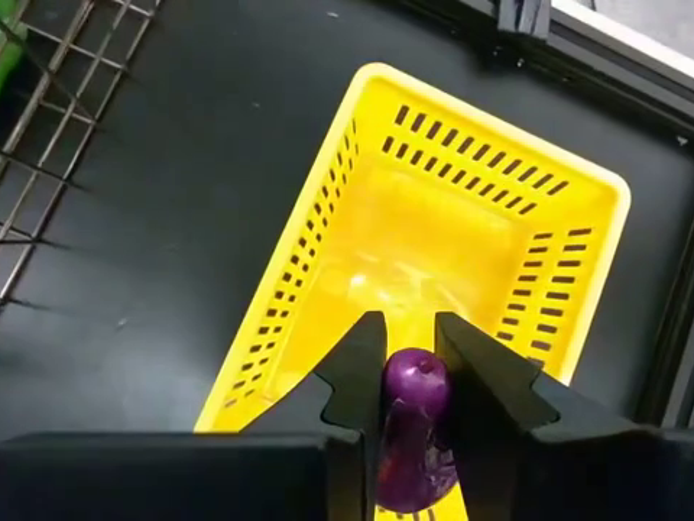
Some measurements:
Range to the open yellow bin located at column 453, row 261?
Roughly 22.0 cm from the viewpoint.
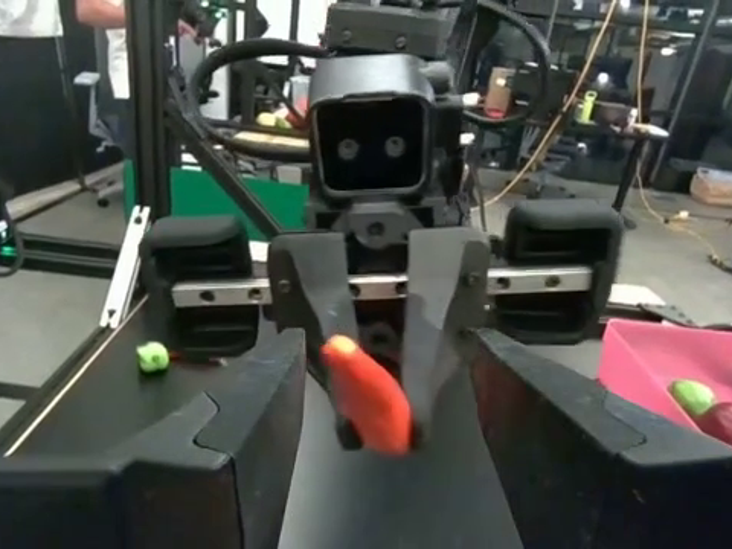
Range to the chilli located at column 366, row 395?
Roughly 12.5 cm from the viewpoint.
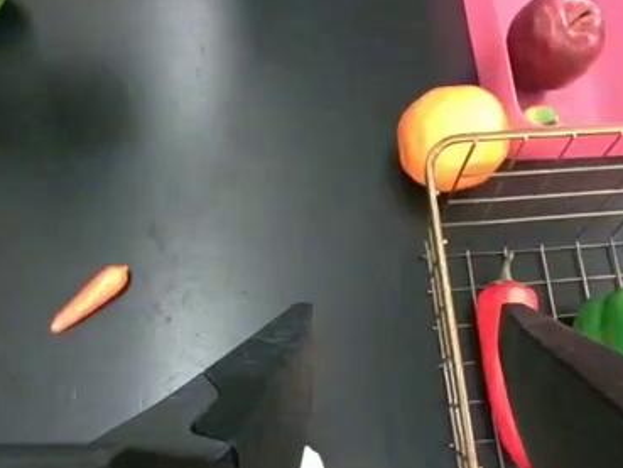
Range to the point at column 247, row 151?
Roughly 40.6 cm from the viewpoint.
